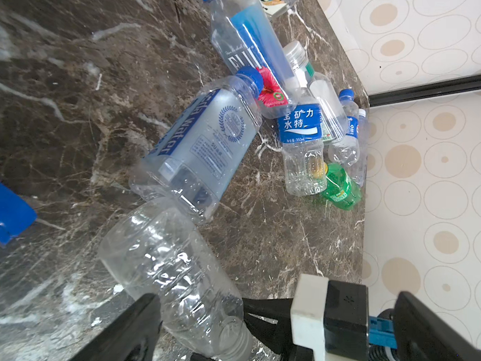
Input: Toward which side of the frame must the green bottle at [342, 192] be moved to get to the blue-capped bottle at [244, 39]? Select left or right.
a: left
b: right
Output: a
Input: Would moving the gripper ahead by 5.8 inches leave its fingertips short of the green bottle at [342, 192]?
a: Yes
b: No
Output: a
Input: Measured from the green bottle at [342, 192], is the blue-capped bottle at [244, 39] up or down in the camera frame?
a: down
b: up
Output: b
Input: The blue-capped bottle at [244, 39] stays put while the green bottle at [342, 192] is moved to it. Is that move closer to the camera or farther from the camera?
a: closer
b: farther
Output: a
